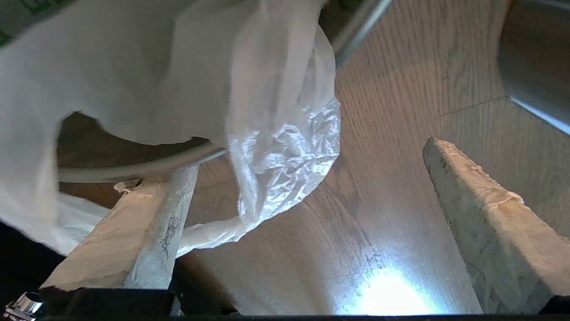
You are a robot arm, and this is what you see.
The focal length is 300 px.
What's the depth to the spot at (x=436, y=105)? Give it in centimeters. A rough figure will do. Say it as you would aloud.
Forty-one centimetres
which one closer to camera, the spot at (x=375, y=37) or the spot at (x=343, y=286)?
The spot at (x=375, y=37)
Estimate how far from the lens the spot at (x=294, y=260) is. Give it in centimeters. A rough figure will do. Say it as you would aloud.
Fifty-nine centimetres
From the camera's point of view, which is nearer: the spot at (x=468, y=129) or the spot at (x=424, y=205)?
The spot at (x=468, y=129)
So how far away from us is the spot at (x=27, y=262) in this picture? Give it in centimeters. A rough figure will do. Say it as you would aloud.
Forty-one centimetres
